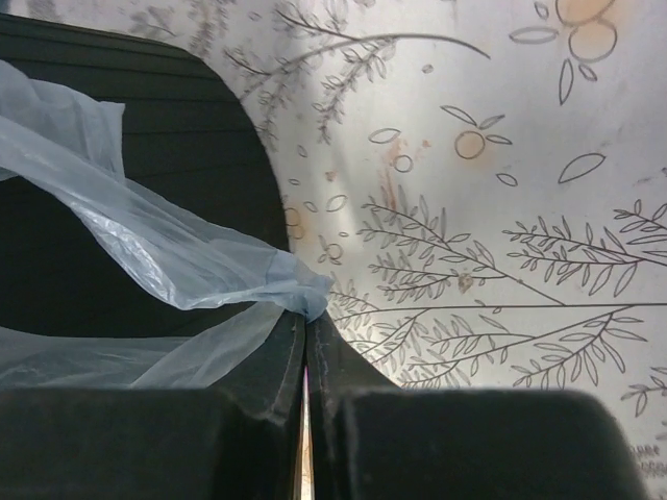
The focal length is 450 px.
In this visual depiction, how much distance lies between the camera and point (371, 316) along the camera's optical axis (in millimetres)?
171

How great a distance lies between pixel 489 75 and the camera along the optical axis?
0.12 m

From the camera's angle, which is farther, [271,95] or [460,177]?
[271,95]

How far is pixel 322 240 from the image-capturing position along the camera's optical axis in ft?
0.58

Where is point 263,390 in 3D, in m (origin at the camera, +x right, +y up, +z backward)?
(-0.012, -0.024, -0.077)

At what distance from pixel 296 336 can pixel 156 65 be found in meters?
0.12

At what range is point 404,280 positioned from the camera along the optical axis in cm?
15.7

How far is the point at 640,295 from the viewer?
11.5 centimetres

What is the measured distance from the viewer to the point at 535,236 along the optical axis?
127 millimetres

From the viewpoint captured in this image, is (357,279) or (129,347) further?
(357,279)

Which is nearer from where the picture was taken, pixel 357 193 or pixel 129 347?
pixel 129 347

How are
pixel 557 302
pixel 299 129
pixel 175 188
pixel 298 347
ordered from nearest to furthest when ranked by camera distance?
pixel 298 347, pixel 557 302, pixel 175 188, pixel 299 129

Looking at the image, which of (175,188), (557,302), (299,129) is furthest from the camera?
(299,129)

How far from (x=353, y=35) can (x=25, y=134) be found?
10.0cm

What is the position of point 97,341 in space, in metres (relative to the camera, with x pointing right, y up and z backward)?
(-0.069, -0.026, -0.127)

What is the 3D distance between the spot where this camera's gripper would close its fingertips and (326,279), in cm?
2.4

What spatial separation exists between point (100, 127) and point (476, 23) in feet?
0.36

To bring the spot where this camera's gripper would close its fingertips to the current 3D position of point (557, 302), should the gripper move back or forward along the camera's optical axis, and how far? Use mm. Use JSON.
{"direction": "back", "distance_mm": 21}

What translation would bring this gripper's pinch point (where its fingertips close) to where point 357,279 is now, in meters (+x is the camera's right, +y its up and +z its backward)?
(0.018, 0.009, -0.022)

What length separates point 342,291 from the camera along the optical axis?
176 millimetres

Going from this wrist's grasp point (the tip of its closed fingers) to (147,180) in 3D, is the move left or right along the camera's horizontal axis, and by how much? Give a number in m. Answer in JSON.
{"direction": "left", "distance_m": 0.051}

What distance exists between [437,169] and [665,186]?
56 millimetres

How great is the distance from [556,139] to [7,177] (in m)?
0.14

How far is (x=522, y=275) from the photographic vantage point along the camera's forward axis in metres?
0.13

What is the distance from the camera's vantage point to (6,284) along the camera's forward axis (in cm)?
11.2

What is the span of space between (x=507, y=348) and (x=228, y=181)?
110 millimetres

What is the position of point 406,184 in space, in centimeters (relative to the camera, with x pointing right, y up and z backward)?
(2.4, 2.1, -14.8)
